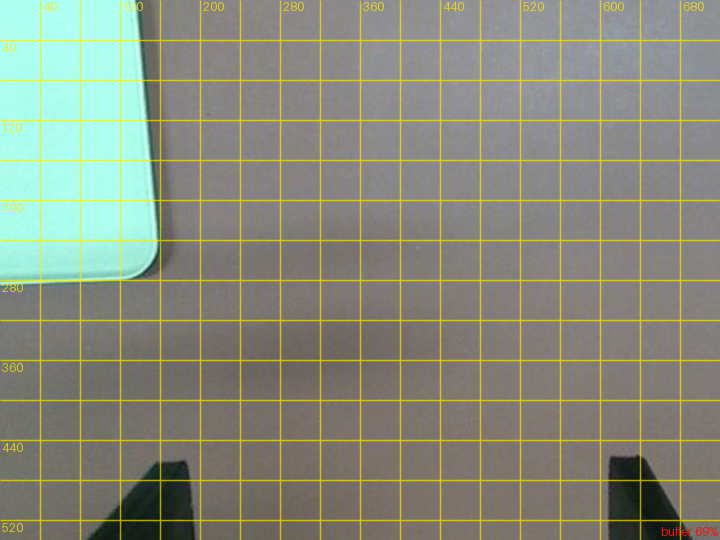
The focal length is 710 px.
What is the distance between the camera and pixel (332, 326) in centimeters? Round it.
65 centimetres.

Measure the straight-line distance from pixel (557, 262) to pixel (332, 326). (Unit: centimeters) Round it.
21 centimetres.

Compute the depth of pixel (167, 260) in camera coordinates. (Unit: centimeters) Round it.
66 centimetres.

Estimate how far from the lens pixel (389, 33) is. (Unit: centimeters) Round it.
59 centimetres.

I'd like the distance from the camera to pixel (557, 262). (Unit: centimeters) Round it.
61 centimetres.

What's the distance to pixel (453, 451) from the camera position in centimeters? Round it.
66 centimetres.

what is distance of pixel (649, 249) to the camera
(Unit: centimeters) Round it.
60 centimetres.

